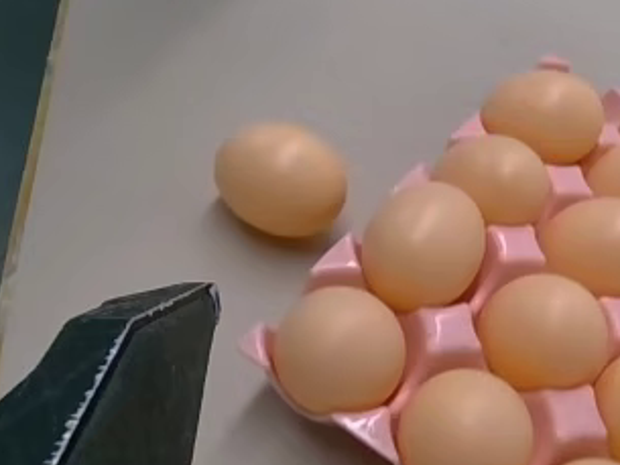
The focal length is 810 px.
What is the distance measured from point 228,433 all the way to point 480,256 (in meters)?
0.097

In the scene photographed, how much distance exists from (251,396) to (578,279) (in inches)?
4.58

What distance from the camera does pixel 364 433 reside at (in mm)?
222

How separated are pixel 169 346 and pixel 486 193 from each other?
0.212 metres

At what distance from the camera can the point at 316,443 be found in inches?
9.81

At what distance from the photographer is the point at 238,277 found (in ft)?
0.947

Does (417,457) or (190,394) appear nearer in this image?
(190,394)

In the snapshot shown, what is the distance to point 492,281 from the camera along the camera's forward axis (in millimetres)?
266

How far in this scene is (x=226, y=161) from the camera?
28.6cm

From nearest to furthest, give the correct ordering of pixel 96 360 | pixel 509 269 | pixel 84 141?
pixel 96 360 < pixel 509 269 < pixel 84 141

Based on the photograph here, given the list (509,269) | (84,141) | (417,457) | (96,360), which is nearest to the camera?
(96,360)

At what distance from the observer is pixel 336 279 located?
0.258 meters

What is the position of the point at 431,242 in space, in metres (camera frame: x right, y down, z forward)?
(0.039, 0.003, 0.253)

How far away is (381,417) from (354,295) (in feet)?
0.121

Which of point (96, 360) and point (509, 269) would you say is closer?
point (96, 360)

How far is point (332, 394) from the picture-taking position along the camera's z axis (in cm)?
22.7

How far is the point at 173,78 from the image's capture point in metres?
0.356

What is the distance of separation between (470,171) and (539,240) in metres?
0.035

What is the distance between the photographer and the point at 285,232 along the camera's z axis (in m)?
0.286

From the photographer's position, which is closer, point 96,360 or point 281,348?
point 96,360

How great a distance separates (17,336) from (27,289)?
0.061 ft

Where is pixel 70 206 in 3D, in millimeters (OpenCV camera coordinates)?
(-83, -9, 296)

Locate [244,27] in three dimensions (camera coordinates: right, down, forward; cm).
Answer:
(-2.9, -9.7, 39.1)
